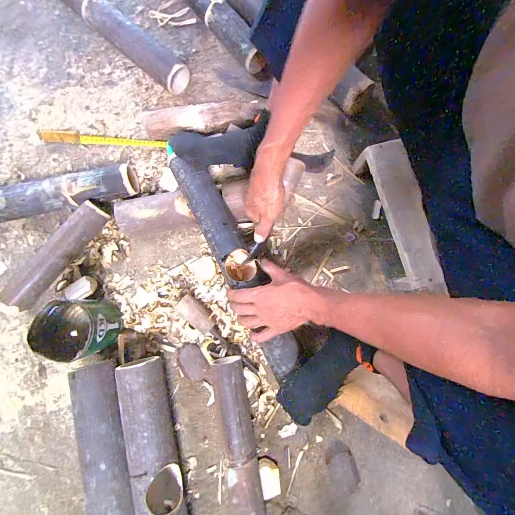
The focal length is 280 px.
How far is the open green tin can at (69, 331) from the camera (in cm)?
50.2
